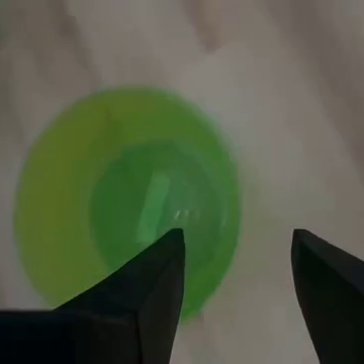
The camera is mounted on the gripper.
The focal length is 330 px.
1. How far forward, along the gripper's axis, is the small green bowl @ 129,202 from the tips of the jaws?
9cm forward.
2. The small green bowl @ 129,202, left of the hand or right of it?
Left, no doubt.
